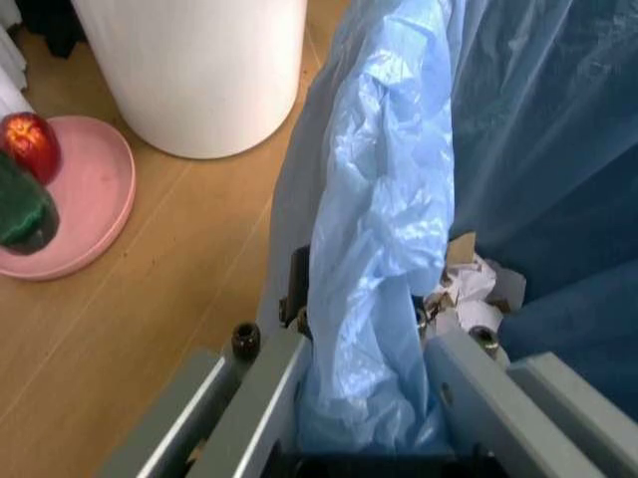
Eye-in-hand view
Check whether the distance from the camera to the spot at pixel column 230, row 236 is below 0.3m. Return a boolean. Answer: false
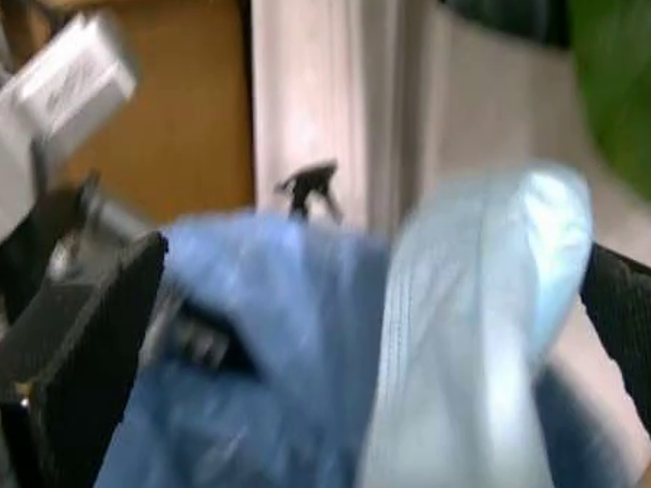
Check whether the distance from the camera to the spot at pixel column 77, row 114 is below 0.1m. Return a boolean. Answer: false
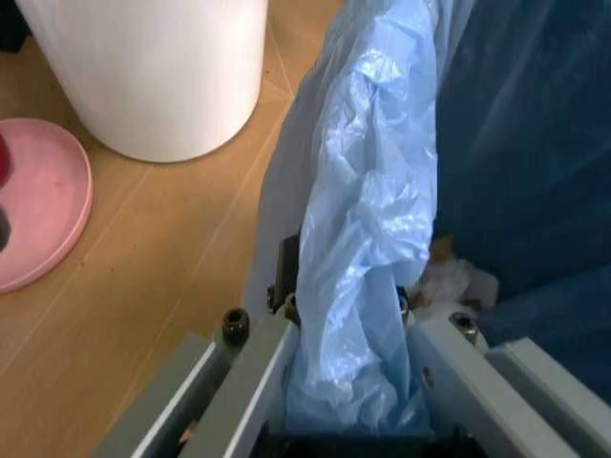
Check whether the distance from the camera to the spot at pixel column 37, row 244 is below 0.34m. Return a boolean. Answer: false
